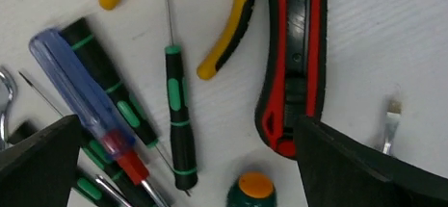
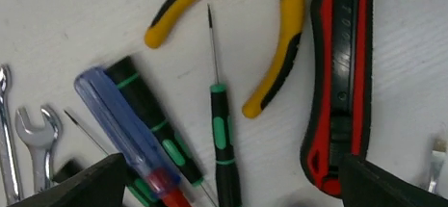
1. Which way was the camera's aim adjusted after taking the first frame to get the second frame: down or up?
up
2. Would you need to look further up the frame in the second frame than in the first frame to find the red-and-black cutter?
no
